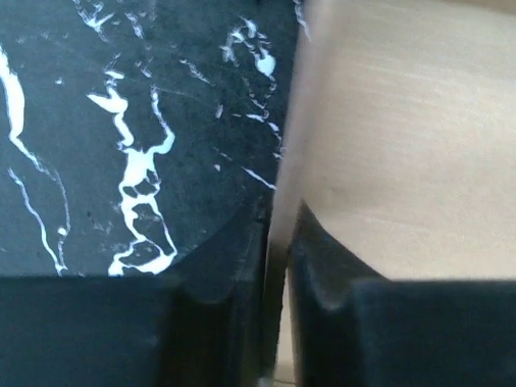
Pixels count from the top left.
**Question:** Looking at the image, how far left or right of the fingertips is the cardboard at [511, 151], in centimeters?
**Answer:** 8.1 centimeters right.

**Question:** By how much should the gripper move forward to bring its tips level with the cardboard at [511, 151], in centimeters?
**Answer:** Around 1.3 centimeters.

